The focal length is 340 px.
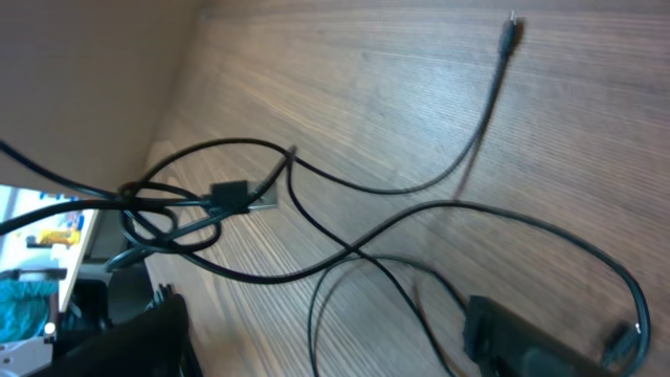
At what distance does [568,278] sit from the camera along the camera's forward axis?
0.616 feet

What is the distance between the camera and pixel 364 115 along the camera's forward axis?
32.8 centimetres

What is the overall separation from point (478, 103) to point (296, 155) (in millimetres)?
211

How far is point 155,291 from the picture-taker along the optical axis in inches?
22.96

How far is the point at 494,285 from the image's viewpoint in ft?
0.704

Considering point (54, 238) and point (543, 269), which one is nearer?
point (543, 269)

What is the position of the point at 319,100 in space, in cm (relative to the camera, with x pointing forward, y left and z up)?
(38.4, 1.3, 9.9)

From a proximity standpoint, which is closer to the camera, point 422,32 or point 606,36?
point 606,36

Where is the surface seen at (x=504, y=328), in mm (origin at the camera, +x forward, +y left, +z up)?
(75, -39, -31)

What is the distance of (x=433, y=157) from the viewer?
0.867ft

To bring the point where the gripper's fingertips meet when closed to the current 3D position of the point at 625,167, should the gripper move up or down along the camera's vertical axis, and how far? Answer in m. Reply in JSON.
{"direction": "up", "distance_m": 0.046}

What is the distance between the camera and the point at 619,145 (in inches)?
7.21

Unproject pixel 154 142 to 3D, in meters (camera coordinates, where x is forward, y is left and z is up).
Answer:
(0.834, 0.437, 0.111)

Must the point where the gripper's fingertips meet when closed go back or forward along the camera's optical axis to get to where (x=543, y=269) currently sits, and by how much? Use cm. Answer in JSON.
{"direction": "forward", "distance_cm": 10.2}

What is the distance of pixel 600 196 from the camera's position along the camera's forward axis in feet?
0.606

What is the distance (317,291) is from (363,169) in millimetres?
126

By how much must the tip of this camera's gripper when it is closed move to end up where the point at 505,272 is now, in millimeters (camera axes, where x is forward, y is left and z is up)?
(117, -109, -19)

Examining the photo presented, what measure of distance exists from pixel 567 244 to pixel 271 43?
0.447 metres

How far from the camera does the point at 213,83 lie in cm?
62.8

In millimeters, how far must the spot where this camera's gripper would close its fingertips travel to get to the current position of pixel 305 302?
255

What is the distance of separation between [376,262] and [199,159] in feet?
1.422

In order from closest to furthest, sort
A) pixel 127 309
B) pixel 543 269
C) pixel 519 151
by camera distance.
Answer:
pixel 543 269, pixel 519 151, pixel 127 309

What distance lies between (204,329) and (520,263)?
425mm

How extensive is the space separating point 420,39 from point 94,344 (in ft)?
1.011

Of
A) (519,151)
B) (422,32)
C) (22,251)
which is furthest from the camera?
(22,251)

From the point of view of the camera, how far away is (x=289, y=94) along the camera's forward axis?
1.415 feet
